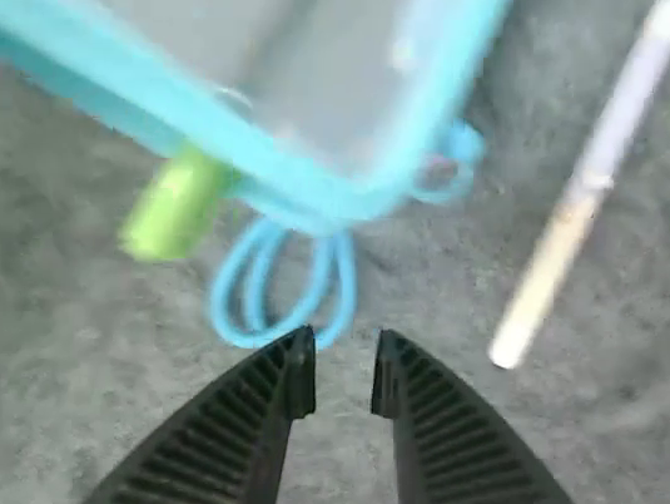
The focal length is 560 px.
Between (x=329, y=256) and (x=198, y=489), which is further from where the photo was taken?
(x=329, y=256)

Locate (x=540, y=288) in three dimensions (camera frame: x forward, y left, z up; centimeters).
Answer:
(21.2, -7.8, -1.4)

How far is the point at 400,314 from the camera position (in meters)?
0.22

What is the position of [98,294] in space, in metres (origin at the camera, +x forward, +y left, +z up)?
(0.220, 0.090, -0.016)

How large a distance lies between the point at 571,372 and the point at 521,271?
4.8 centimetres

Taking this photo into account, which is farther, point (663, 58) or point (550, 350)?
point (550, 350)

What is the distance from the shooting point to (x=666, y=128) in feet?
0.67

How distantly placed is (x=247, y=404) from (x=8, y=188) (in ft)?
0.53

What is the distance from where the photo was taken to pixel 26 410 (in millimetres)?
232

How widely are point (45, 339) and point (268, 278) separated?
0.293 ft

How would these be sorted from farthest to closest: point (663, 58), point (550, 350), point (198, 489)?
1. point (550, 350)
2. point (663, 58)
3. point (198, 489)

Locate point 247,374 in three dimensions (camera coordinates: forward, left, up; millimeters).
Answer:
(104, 16, -22)

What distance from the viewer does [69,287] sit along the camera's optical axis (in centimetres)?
22.0

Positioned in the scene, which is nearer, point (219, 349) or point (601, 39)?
point (601, 39)

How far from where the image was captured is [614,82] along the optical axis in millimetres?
200

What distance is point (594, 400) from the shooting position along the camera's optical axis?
225mm

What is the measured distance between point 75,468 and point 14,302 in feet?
0.24

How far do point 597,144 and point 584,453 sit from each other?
127 mm

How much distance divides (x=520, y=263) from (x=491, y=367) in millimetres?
44

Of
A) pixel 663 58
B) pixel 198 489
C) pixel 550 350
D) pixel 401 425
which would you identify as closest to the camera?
pixel 198 489

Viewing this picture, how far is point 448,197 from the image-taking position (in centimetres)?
21.0

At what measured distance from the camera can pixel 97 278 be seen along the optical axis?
0.22 m

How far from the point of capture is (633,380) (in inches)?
8.78
